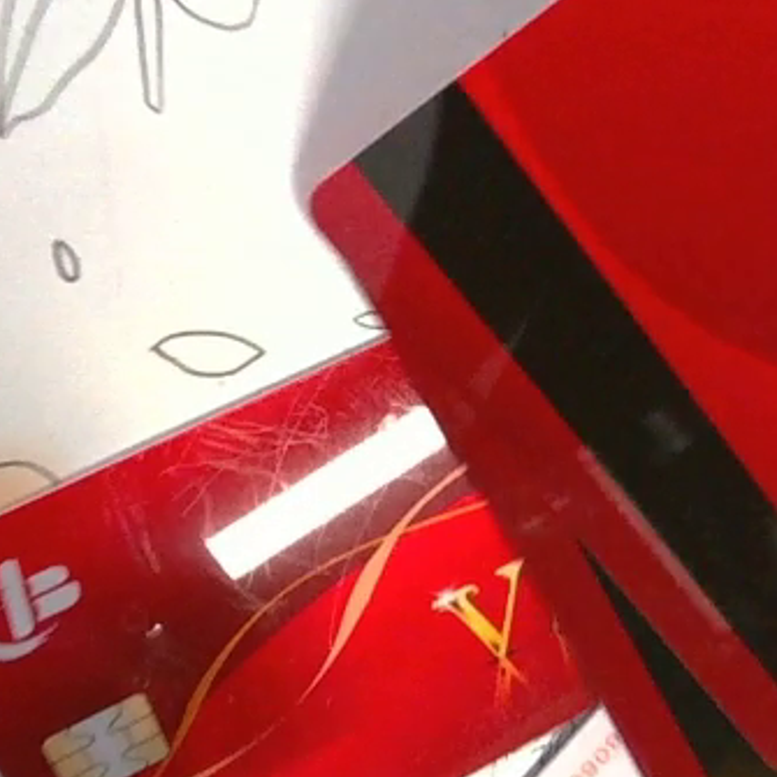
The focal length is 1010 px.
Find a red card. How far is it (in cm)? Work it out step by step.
Location: (237, 629)
Opposite edges: (0, 770), (481, 504)
Size in the image = sqrt((481 - 0)^2 + (770 - 504)^2) = 550 px
True size ≈ 5.5 cm
Depth = focal length * true size / size in the image = 1010 * 5.5 / 550 = 10.1 cm
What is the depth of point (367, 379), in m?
0.096
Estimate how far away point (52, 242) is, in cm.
8.3
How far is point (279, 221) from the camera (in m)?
0.088
